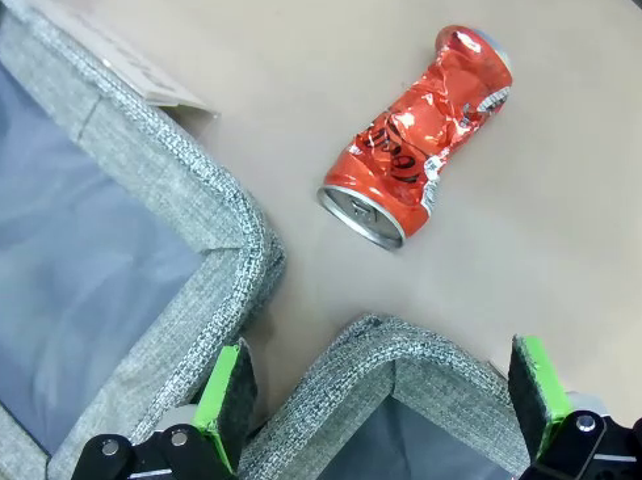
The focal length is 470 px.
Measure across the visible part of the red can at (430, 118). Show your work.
Physical size ≈ 13.1 cm
Endpoints: (354, 229), (487, 37)
Size in the image = √((487 - 354)² + (229 - 37)²) = 234 px
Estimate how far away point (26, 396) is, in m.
0.22
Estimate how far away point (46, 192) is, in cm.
23.4
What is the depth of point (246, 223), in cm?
15.9
